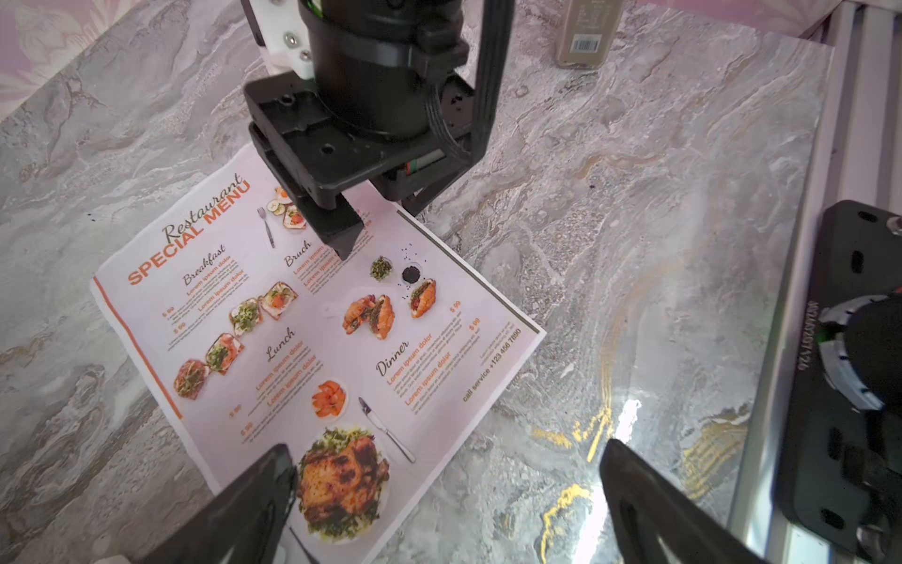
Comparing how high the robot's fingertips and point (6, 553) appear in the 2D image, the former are higher.
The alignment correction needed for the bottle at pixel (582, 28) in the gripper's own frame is 11.1 cm to the right and 14.2 cm up.
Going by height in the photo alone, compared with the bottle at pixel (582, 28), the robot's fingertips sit lower.
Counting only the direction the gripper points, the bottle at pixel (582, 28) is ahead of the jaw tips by 25.4 cm.
